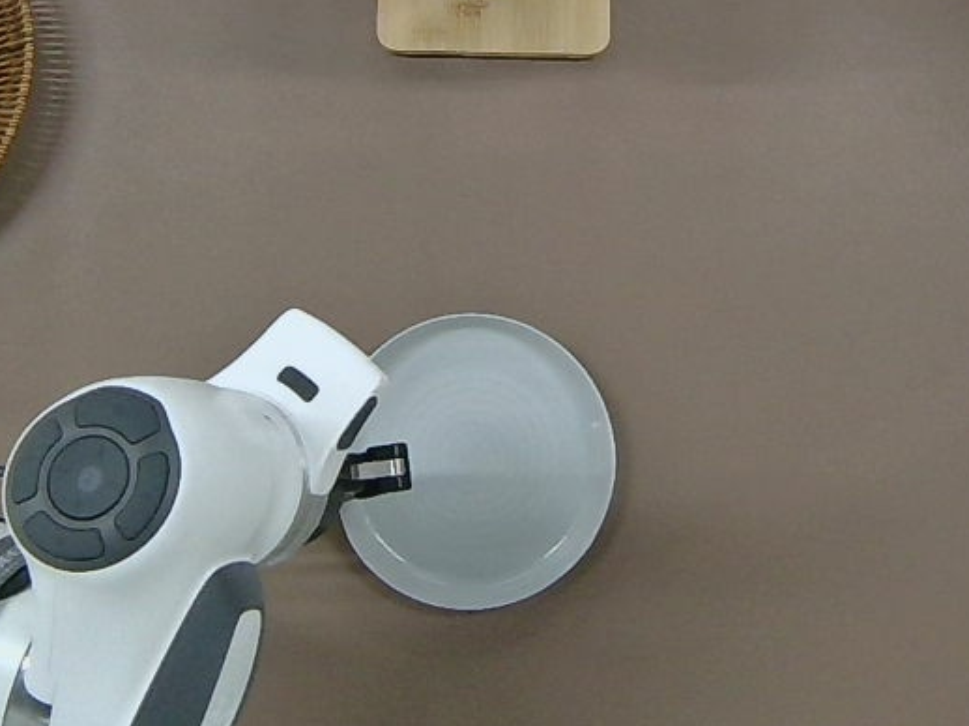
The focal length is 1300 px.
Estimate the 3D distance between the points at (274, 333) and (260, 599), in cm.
14.0
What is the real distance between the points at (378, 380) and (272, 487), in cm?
8.7
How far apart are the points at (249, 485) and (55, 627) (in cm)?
9.1
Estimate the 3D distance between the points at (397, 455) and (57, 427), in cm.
27.5
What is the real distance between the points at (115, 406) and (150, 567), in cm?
6.3
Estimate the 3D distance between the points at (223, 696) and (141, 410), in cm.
13.4
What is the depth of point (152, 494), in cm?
48.9
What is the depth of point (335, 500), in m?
0.695
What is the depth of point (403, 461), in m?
0.748
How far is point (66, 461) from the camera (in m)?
0.495
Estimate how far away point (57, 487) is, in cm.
49.2
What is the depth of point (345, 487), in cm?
70.6
